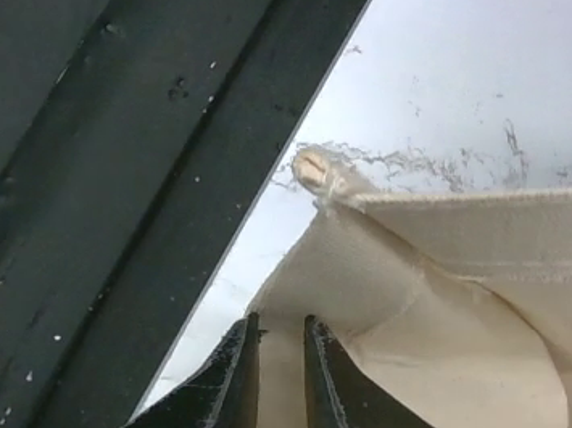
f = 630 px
(1) Is point 435,192 nearer to the camera than point 189,414, or the other way round?
Solution: point 189,414
(2) For this image, is point 456,153 less than 40cm away from the camera? Write 1 for yes and 0 for no.
Solution: 1
(3) Give the 3D distance separating point 456,153 and point 189,414. Report lengths in cm. Digits only.
Solution: 25.3
(4) Quick one: depth of point 140,234, in cm? Digits only.
Solution: 27.8
